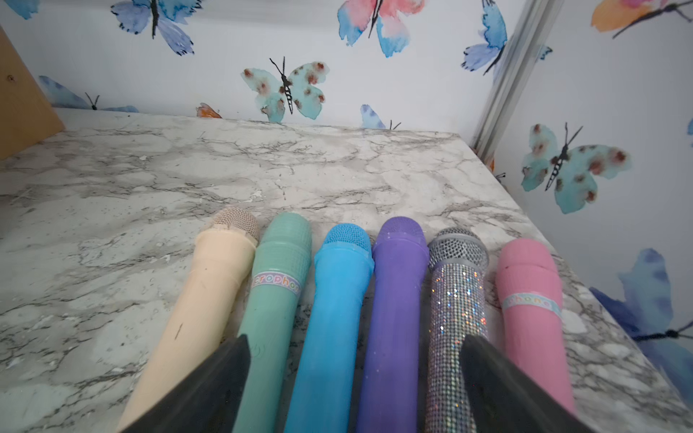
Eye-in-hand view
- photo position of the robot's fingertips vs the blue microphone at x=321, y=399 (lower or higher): higher
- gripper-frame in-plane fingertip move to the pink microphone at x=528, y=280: right 5.5 inches, then down 1.5 inches
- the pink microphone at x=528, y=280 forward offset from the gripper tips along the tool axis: 3.4 inches
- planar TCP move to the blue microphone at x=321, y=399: left 0.6 inches, then down 2.0 inches
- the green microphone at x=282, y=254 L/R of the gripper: left
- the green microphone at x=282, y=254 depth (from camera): 7.2 inches
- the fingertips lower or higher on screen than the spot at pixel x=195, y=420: higher
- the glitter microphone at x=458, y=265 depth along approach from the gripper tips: 3.6 inches
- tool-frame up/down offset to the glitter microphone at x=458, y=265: down 1.2 inches
